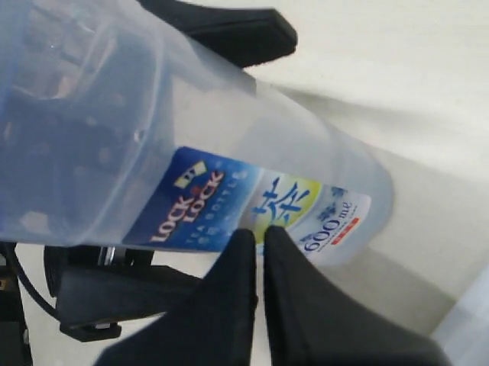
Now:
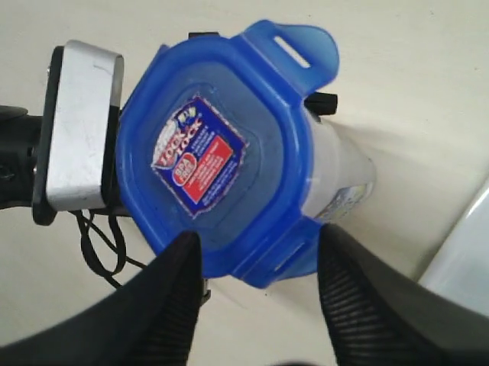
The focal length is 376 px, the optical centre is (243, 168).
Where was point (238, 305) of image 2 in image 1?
hidden
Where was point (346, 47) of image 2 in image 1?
[362, 20]
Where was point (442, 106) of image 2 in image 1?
[484, 76]
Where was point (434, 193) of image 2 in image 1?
[463, 212]
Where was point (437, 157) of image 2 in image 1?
[472, 155]
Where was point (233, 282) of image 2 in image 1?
hidden
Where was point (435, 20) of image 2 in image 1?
out of view
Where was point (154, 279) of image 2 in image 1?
on the gripper
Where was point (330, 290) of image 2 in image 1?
on the gripper
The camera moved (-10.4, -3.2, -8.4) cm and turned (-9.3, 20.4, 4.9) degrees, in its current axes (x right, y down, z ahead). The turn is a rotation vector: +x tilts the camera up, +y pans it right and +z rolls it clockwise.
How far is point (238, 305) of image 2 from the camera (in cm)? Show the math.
In image 1: hidden, so can't triangulate
Depth by eye ≈ 33.1 cm
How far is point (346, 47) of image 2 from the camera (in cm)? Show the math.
In image 1: (362, 20)
Lens distortion: small
Corrected for the turn = (362, 20) rotated by (9.3, -20.4, -4.9) degrees = (212, -53)
Disparity in x = 212 - 346 = -134 px
Pixels from centre = 212 - 243 = -31 px
Depth = (focal length × move right - pixels from centre × move ahead) / disparity = (376 × (-10.4) - (-31) × (-8.4)) / (-134) = (-3910.4 - 260.4) / (-134) = -4170.8 / (-134) = 31.1 cm
